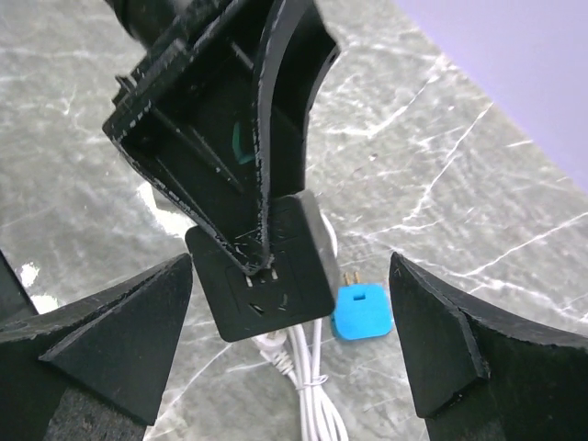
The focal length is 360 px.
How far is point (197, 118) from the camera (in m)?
0.151
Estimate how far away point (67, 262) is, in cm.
34.8
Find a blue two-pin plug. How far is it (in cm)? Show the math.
Position in the image: (362, 310)
Endpoints: (356, 272), (365, 338)
Span in pixels = √((365 - 356)² + (338 - 272)²) = 67 px
Actual span ≈ 7.6 cm
Depth = focal length × actual span / span in pixels = 360 × 7.6 / 67 = 40.8 cm
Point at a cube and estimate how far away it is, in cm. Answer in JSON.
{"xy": [265, 281], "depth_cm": 16.6}
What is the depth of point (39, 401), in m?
0.066
